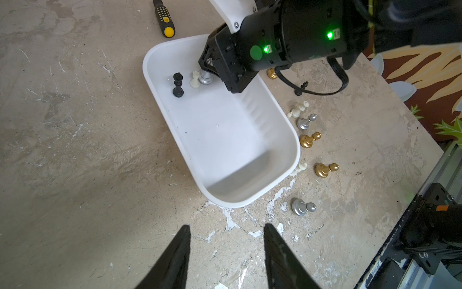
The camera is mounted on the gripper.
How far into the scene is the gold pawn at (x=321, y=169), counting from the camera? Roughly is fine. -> About 30 centimetres
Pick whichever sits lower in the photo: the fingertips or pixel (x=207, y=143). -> The fingertips
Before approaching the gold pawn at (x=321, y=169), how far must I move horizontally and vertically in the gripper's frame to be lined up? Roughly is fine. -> 17 centimetres right; 9 centimetres down
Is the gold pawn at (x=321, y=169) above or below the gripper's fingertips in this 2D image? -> Above
